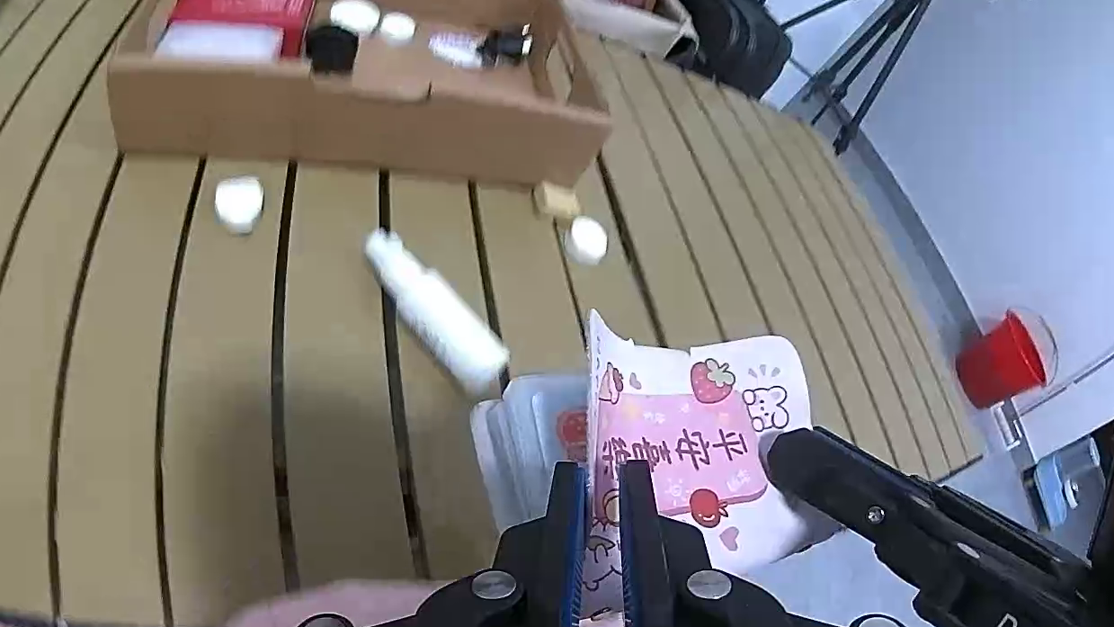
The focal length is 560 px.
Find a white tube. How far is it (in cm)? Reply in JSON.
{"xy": [434, 312], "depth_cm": 25.3}
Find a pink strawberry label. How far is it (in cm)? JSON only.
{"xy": [686, 447], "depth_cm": 16.5}
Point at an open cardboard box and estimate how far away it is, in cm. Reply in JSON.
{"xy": [353, 123], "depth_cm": 26.7}
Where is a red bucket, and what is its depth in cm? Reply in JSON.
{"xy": [1001, 362], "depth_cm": 163.9}
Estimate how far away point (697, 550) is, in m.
0.097
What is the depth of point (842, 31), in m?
1.166
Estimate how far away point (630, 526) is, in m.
0.104
